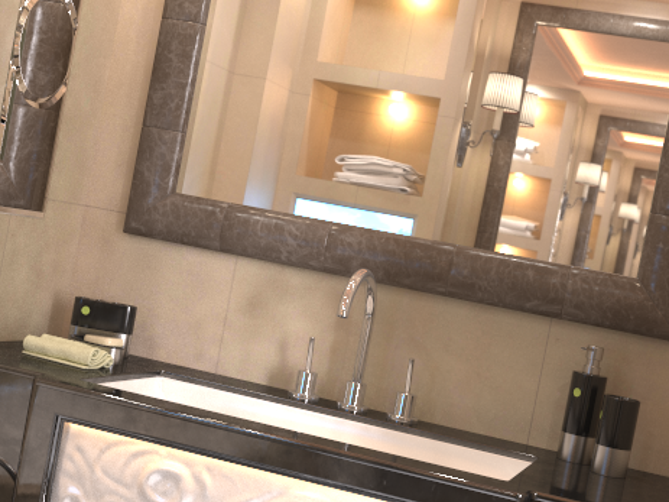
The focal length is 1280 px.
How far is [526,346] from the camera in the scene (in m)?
2.39

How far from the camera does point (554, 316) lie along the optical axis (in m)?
2.35

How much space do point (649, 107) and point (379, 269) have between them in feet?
1.91

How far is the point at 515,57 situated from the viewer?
2403 mm

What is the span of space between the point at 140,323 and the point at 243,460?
2.38ft

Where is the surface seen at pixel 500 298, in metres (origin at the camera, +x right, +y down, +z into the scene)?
(0.31, 0.09, 2.37)

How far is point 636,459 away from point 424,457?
0.39 m

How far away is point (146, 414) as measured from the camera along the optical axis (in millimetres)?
2023

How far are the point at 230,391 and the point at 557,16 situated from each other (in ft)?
3.05

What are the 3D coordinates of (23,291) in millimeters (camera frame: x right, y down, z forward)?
(-606, 79, 2511)

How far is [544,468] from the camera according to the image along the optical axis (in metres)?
2.13

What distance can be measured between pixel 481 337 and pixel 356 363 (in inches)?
9.6

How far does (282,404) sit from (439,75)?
689 mm

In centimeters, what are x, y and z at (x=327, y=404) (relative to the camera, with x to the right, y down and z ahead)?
(-1, 29, 242)

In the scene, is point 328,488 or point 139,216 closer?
point 328,488

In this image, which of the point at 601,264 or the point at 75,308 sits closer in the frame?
the point at 601,264

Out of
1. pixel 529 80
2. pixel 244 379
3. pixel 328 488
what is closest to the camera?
pixel 328 488

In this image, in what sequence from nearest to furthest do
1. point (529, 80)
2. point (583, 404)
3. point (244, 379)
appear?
point (583, 404) < point (529, 80) < point (244, 379)

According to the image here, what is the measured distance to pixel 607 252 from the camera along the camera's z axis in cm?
234

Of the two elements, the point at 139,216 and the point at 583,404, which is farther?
the point at 139,216

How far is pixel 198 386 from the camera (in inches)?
96.2

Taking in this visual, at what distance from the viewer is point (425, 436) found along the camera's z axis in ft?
7.57

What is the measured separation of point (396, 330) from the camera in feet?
8.09
